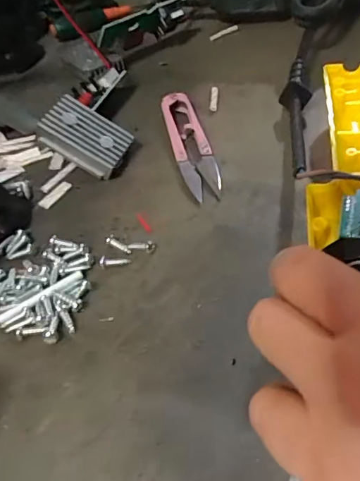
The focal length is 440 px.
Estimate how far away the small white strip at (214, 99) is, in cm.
29.9
